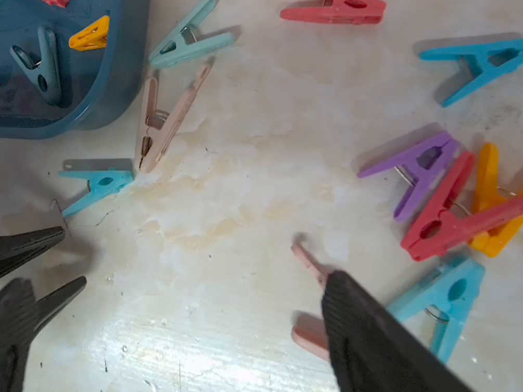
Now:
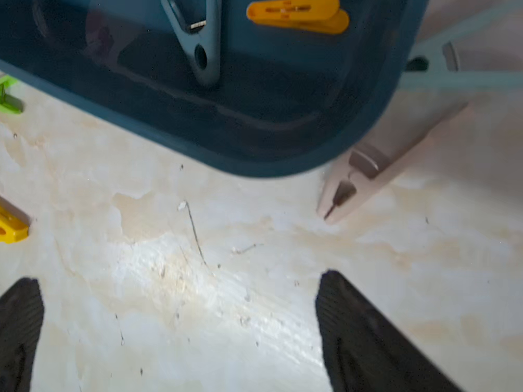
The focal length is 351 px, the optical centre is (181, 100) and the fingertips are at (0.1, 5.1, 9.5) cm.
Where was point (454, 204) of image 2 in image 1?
[218, 131]
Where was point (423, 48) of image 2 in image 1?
[171, 35]
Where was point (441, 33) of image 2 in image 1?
[179, 23]
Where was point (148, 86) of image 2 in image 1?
[15, 117]
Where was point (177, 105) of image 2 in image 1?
[37, 122]
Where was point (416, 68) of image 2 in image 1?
[170, 49]
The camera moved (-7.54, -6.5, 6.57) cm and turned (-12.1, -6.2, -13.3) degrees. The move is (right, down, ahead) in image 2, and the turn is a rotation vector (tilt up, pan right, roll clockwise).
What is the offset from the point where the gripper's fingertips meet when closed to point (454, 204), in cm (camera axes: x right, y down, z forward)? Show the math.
Same point in image 1: (218, 131)
Lens distortion: small
Corrected for the turn = (218, 131) rotated by (12.1, 6.2, 13.3) degrees = (257, 69)
Parallax in x = 257 - 454 = -197 px
Pixels from centre = 257 - 181 = 76 px
Depth = (focal length · move right - pixels from centre · move ahead) / parallax = (351 · (-7.54) - 76 · 6.57) / (-197) = (-2646.54 - 499.32) / (-197) = -3145.86 / (-197) = 16.0 cm
Right of the camera ≈ 12.5 cm
Down from the camera ≈ 4.4 cm
Offset = (right, down, depth) - fingertips = (12.5, 4.4, 16.0) - (0.1, 5.1, 9.5) = (12.4, -0.7, 6.5) cm
Between the fingers? no
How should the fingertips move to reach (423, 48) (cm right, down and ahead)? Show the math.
Same point in image 1: (171, 35)
Lens distortion: small
Corrected for the turn = (171, 35) rotated by (12.1, 6.2, 13.3) degrees = (235, -42)
Parallax in x = 235 - 423 = -188 px
Pixels from centre = 235 - 181 = 54 px
Depth = (focal length · move right - pixels from centre · move ahead) / parallax = (351 · (-7.54) - 54 · 6.57) / (-188) = (-2646.54 - 354.78) / (-188) = -3001.32 / (-188) = 16.0 cm
Right of the camera ≈ 11.1 cm
Down from the camera ≈ -2.2 cm
Offset = (right, down, depth) - fingertips = (11.1, -2.2, 16.0) - (0.1, 5.1, 9.5) = (11.0, -7.3, 6.5) cm
Between the fingers? no
